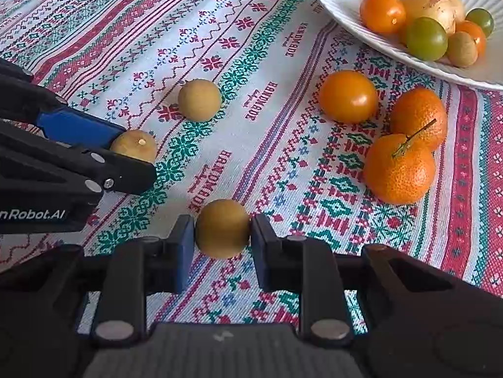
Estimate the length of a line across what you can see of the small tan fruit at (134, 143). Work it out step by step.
True size ≈ 2.3 cm
Endpoints: (116, 138), (157, 150)
Apparent size = √((157 - 116)² + (150 - 138)²) = 43 px
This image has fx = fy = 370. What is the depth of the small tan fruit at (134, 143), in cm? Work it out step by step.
Depth = focal length × true size / apparent size = 370 × 2.3 / 43 = 19.8 cm
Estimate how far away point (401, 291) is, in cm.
6.5
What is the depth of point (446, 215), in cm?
16.4
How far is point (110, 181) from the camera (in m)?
0.16
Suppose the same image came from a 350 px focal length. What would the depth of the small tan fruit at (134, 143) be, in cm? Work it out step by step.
Depth = focal length × true size / apparent size = 350 × 2.3 / 43 = 18.7 cm
